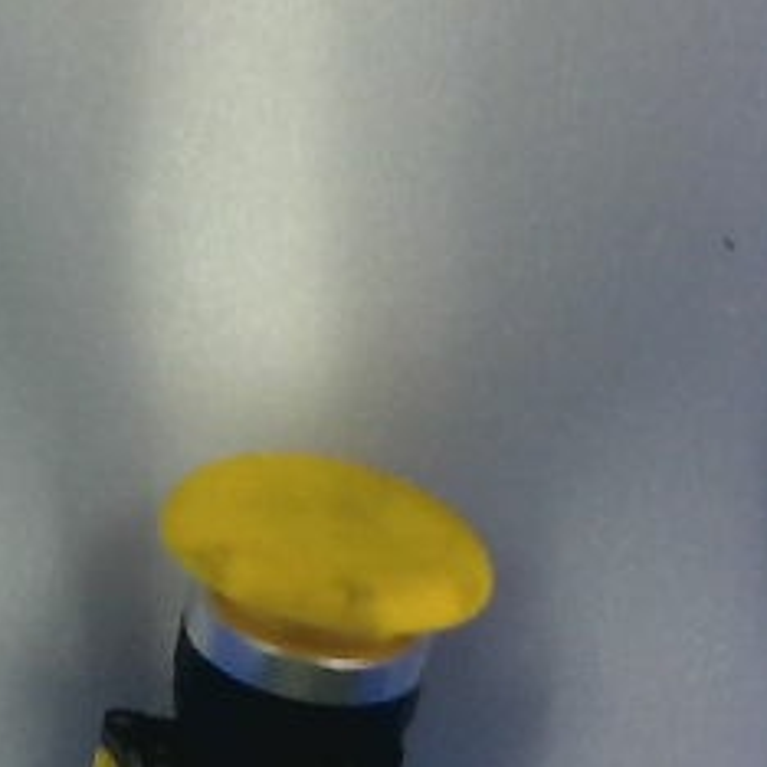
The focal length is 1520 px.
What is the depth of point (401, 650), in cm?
17.3
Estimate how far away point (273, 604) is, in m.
0.170
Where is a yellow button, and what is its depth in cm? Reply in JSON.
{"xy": [332, 558], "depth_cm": 17.4}
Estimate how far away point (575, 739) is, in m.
0.210
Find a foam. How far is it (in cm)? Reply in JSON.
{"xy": [77, 40], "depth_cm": 18.2}
